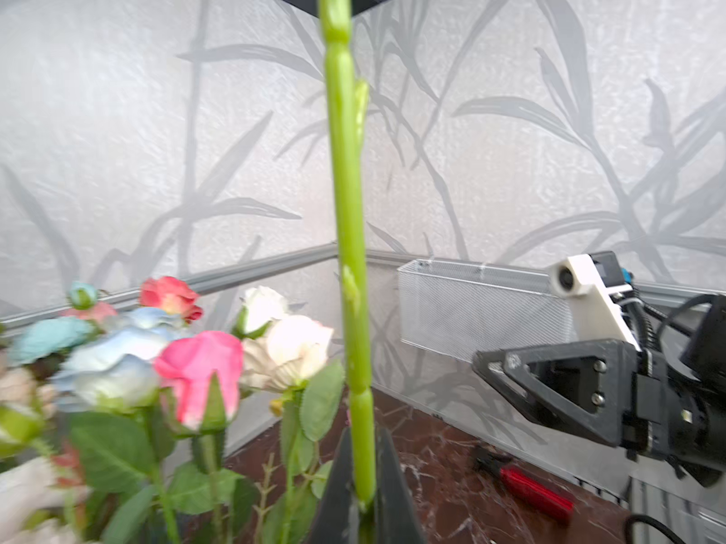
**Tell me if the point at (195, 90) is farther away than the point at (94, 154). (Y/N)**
Y

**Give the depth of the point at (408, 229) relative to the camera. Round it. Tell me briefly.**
That's 0.81 meters.

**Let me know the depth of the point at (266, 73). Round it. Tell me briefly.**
Approximately 0.70 meters.

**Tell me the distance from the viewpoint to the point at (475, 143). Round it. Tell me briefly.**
I'd estimate 0.66 meters.

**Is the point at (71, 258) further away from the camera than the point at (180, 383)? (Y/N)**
Y

